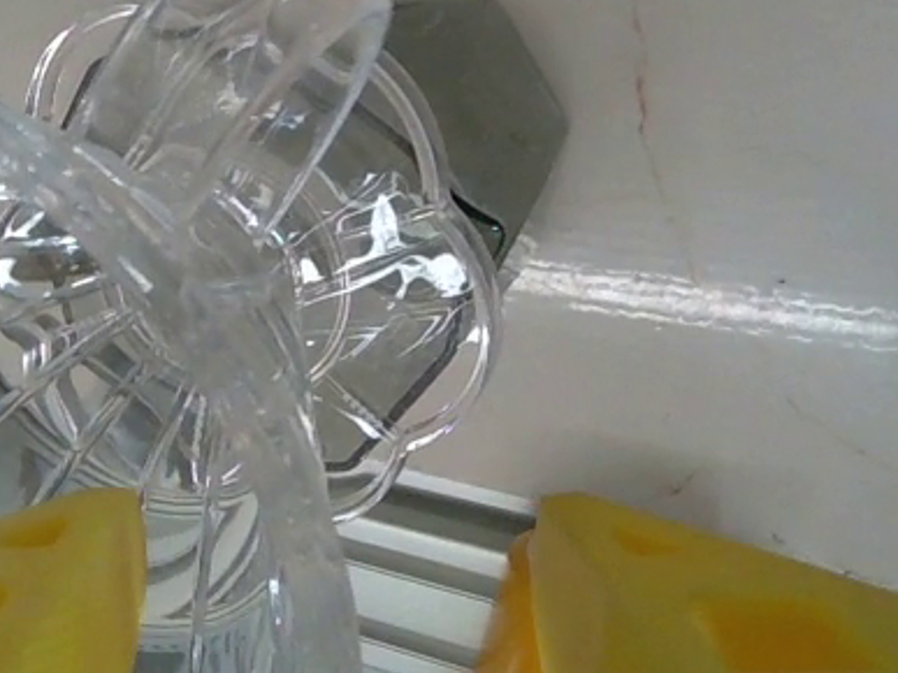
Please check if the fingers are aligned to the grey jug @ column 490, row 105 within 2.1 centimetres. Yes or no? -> no
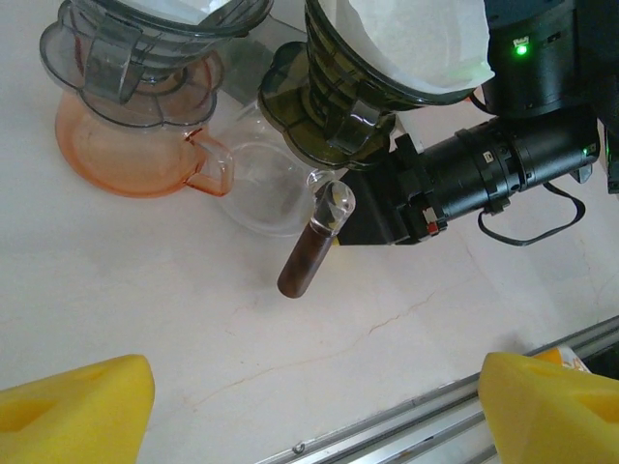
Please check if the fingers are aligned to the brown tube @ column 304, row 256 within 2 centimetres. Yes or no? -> no
